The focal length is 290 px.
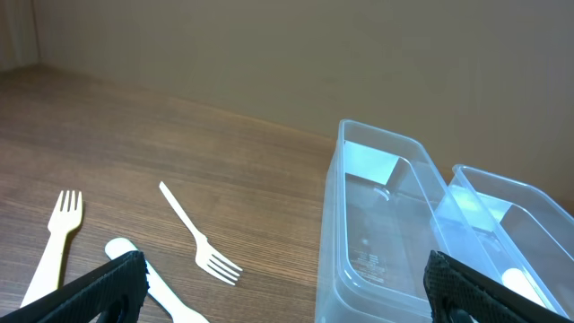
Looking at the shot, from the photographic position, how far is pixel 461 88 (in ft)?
1.837

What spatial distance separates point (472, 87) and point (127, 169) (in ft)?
2.014

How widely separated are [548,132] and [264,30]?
608mm

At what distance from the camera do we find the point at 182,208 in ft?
1.132

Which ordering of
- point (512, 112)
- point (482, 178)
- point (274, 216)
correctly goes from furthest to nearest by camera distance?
1. point (512, 112)
2. point (482, 178)
3. point (274, 216)

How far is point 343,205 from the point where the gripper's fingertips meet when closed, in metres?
0.167

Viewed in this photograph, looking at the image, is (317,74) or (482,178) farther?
(317,74)

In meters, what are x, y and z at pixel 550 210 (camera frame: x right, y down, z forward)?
(0.344, 0.063, 0.377)

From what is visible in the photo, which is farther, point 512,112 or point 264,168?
point 512,112

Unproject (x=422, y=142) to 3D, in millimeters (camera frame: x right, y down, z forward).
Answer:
(290, -44, 623)

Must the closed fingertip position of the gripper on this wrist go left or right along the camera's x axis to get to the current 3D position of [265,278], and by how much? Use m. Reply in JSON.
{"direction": "left", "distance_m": 0.021}

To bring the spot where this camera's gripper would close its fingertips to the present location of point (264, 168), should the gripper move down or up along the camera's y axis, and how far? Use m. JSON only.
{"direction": "up", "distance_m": 0.025}

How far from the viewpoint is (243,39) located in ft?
1.800

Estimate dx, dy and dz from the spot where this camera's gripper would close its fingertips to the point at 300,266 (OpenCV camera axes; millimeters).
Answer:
(15, 79, 221)

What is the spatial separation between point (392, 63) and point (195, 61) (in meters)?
0.383

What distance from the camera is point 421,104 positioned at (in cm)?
58.2

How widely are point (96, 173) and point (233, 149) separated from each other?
0.200 meters

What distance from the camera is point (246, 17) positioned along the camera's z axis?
530mm

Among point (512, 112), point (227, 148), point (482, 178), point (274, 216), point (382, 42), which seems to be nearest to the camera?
point (274, 216)

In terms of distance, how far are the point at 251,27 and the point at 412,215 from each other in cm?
43.0

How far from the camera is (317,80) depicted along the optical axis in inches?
22.65

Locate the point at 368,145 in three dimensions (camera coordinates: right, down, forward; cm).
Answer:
(12.7, -2.7, 46.1)

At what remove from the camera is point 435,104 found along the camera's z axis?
0.580 meters

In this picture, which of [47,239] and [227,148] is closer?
[47,239]

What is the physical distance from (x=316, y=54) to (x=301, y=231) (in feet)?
1.142

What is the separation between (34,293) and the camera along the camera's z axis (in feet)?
0.730

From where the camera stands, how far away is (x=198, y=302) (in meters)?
0.253
